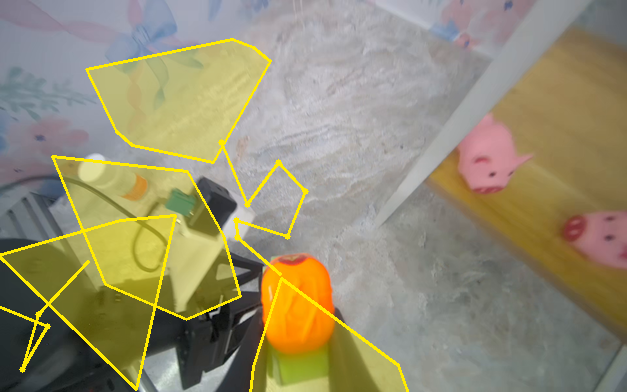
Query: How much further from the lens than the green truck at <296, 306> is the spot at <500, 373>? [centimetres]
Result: 18.0 centimetres
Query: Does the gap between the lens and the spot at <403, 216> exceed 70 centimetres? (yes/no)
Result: No
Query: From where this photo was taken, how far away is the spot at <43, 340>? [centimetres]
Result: 8.8 centimetres
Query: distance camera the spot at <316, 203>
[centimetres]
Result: 34.4 centimetres
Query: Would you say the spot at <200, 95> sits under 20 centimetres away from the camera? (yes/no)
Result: No
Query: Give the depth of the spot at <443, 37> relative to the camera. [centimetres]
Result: 41.7 centimetres
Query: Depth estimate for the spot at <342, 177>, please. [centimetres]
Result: 35.3 centimetres
